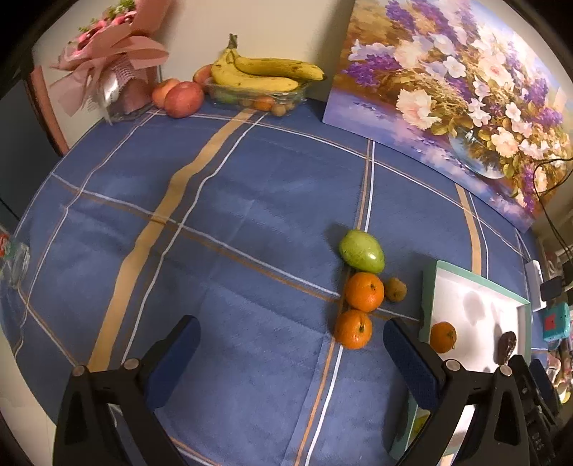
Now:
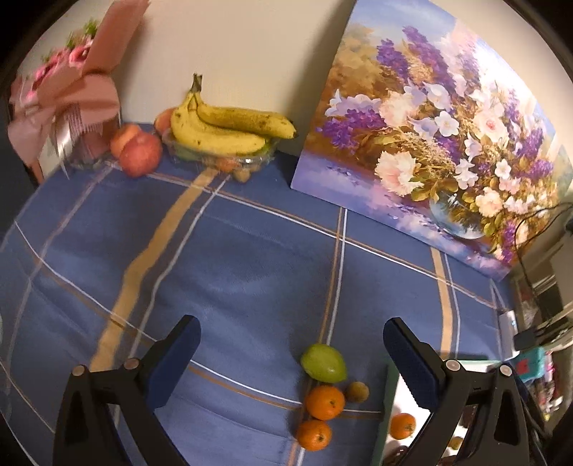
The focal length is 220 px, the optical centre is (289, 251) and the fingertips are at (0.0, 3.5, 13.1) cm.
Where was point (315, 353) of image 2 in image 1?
[354, 236]
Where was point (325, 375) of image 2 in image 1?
[364, 260]
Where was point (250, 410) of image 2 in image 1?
[287, 299]
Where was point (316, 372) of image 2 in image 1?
[355, 258]
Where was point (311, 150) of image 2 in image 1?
[339, 88]
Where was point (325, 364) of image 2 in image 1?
[364, 249]
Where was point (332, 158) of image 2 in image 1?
[358, 95]
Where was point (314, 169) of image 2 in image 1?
[343, 105]
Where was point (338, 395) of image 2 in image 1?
[378, 281]
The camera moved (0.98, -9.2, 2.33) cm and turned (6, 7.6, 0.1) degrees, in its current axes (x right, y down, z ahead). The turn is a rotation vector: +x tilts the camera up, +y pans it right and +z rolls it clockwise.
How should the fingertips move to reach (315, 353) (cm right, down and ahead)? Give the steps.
In image 1: (354, 236)
Lens distortion: too large to triangulate
Depth: about 19.5 cm
Right of the camera: about 2.5 cm
Down from the camera: about 9.7 cm
From the fingertips = (right, down, depth) - fingertips = (2.5, 9.7, 19.5) - (0.0, 3.5, 13.1) = (2.5, 6.2, 6.4) cm
Between the fingers? no
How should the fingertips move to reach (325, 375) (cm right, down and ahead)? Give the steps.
In image 1: (364, 260)
Lens distortion: too large to triangulate
Depth: about 18.8 cm
Right of the camera: about 3.5 cm
Down from the camera: about 12.0 cm
From the fingertips = (right, down, depth) - fingertips = (3.5, 12.0, 18.8) - (0.0, 3.5, 13.1) = (3.5, 8.5, 5.7) cm
Between the fingers? no
